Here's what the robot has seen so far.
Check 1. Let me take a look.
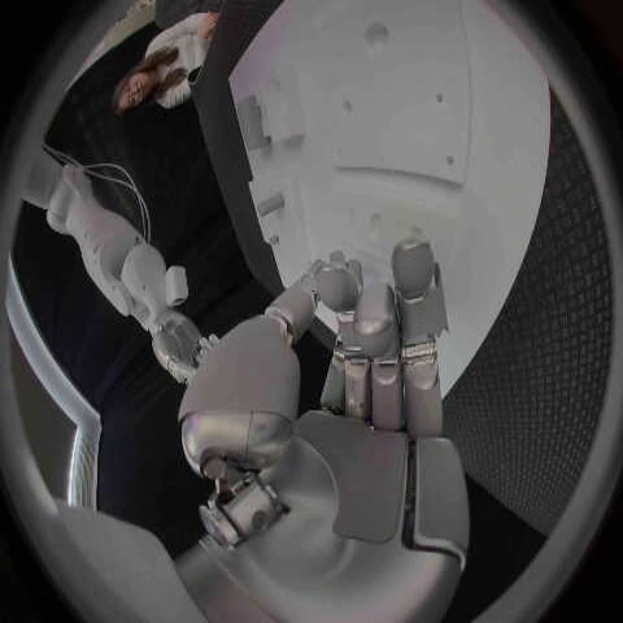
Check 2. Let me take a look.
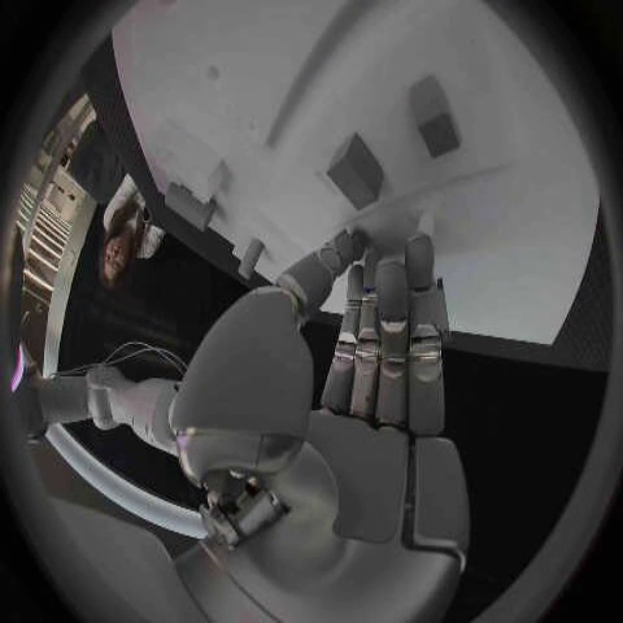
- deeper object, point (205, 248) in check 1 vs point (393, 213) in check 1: point (205, 248) in check 1
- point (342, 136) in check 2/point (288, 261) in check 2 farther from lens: point (288, 261) in check 2
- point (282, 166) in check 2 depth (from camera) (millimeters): 98
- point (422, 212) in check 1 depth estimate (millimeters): 100
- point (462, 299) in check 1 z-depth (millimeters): 107
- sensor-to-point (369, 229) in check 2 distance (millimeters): 116
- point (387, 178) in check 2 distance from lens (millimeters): 70
